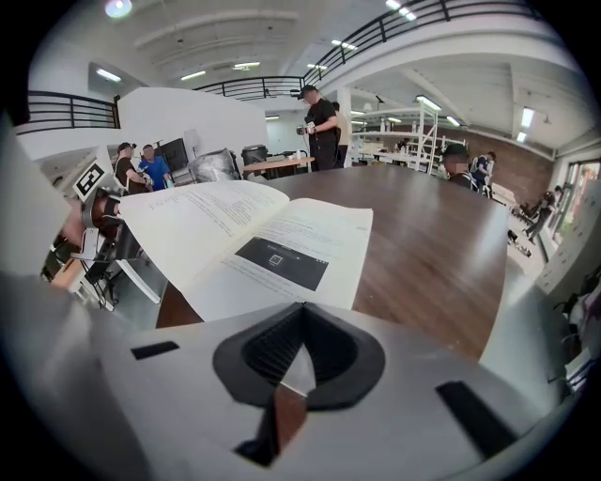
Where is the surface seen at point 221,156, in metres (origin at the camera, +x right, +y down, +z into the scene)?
(-1.337, -1.278, 1.952)

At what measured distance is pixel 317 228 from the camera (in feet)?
0.708

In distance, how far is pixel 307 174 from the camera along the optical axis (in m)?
0.675

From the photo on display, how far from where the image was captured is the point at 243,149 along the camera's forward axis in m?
2.674

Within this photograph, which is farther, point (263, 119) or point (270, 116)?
point (270, 116)

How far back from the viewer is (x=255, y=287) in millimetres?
138

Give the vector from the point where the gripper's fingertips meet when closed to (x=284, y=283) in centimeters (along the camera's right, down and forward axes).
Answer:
(-1.3, -0.2, 3.6)

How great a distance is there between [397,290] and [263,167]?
1623mm

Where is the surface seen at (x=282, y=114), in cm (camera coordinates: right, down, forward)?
(-83.1, -483.8, 463.7)

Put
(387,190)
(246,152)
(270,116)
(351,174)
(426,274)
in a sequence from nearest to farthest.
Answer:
(426,274), (387,190), (351,174), (246,152), (270,116)

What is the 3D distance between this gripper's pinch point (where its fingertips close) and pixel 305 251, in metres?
0.080

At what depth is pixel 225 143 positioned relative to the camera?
9.750 feet

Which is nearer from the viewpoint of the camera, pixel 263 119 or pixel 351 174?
pixel 351 174

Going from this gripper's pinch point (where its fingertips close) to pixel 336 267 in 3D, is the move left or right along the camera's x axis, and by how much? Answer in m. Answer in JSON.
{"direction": "right", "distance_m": 0.046}

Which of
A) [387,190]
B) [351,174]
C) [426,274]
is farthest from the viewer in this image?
[351,174]

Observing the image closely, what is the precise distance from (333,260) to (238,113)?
4.335 m

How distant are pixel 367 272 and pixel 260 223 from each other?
0.605 ft

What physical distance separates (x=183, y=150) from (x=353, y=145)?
418.1 cm

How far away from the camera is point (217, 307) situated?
122mm

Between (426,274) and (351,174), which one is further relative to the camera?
(351,174)

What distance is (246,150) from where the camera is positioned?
263.3 cm

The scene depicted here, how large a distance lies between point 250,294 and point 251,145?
420.5 centimetres

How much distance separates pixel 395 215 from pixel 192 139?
4.050 meters

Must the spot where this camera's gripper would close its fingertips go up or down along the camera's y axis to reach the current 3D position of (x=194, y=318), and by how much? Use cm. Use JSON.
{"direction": "down", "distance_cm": 4.7}

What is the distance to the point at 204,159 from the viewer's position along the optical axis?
6.023 feet

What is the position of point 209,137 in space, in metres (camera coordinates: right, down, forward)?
(-2.303, -2.400, 2.716)

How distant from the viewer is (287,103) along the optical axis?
12.735ft
